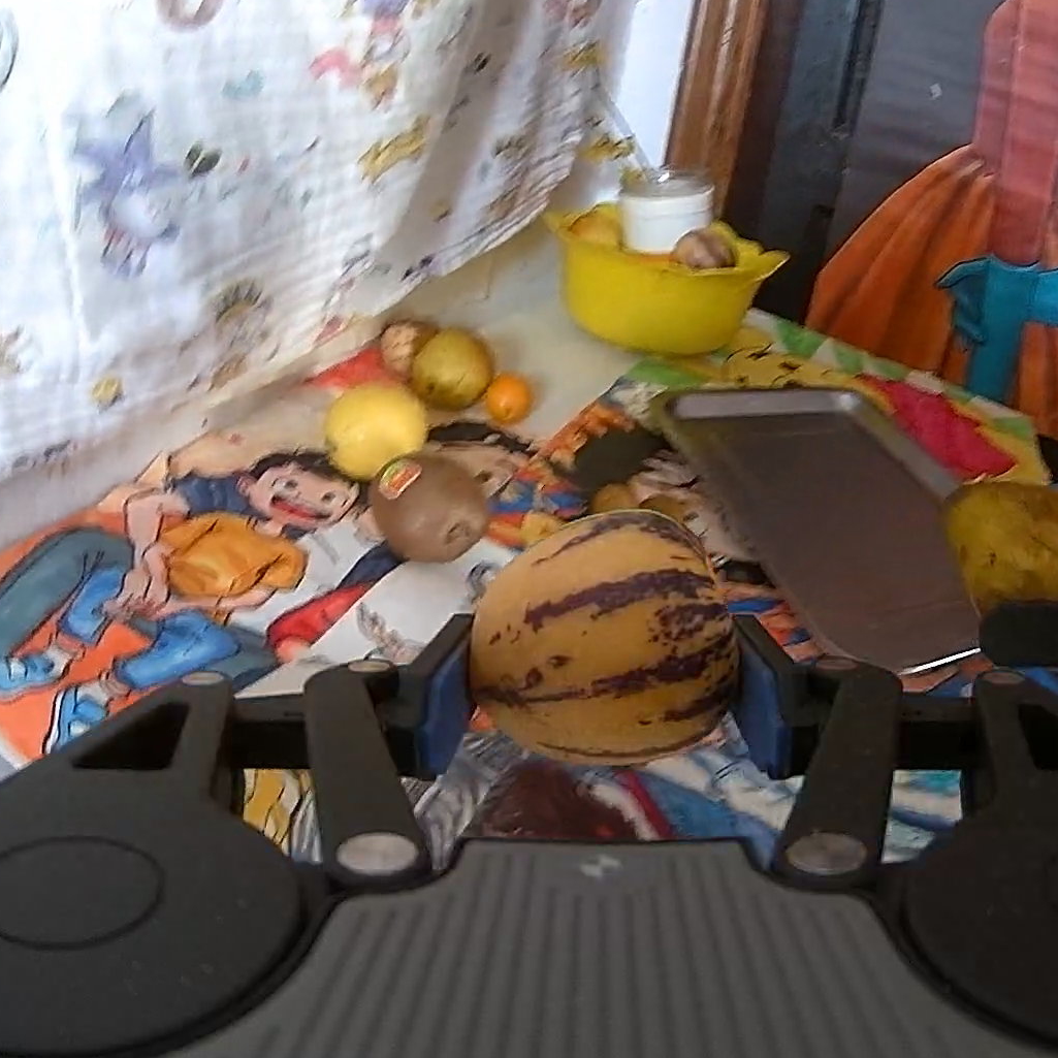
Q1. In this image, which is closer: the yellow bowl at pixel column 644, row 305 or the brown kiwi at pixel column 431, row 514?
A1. brown kiwi

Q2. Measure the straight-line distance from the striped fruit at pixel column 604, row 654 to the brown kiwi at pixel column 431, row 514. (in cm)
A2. 24.6

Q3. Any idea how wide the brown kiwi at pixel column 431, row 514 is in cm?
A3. 5.1

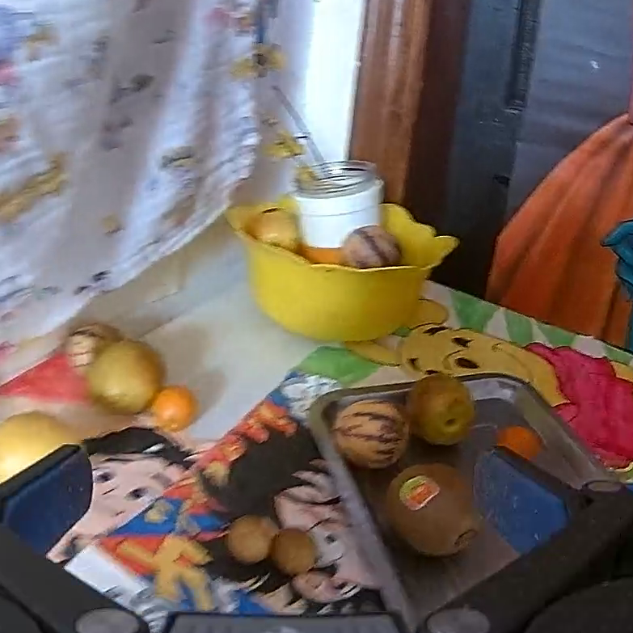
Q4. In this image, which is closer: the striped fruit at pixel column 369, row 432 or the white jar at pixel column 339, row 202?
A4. striped fruit

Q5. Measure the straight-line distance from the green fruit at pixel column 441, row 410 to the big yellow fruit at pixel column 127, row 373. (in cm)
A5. 22.7

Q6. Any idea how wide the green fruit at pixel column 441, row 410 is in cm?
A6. 5.0

